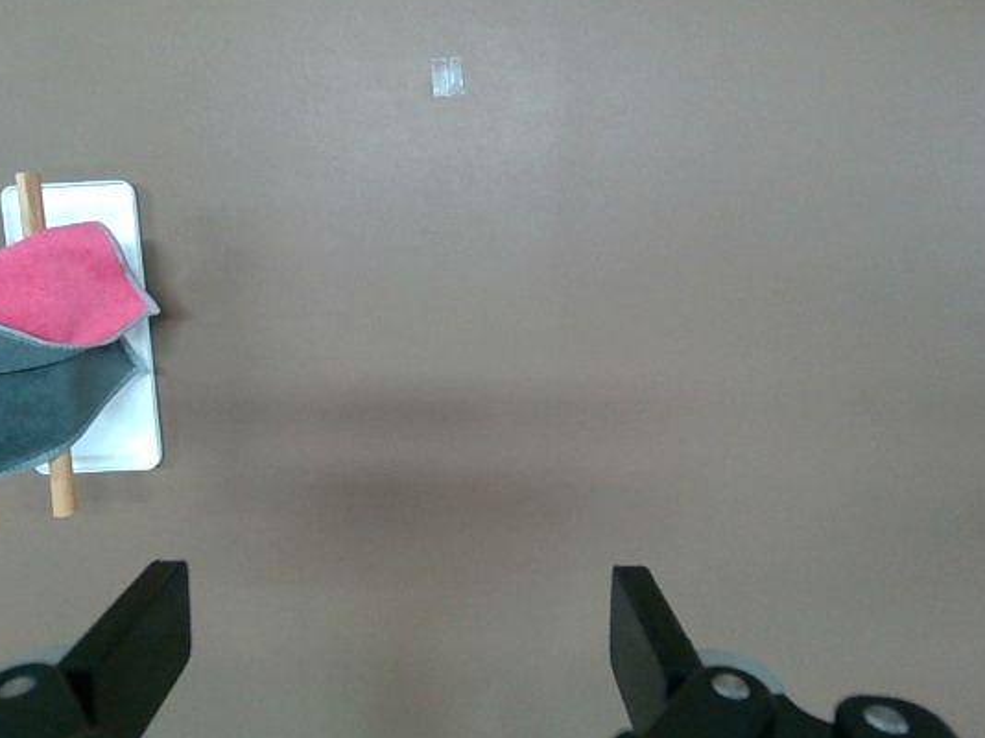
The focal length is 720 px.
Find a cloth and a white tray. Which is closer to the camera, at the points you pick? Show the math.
Cloth: at (26, 327), depth ≈ 46.8 cm
White tray: at (120, 440), depth ≈ 59.4 cm
Comparison: 46.8 < 59.4
Answer: cloth
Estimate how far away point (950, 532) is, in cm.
61.1
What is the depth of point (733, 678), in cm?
10.5
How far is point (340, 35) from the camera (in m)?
0.56
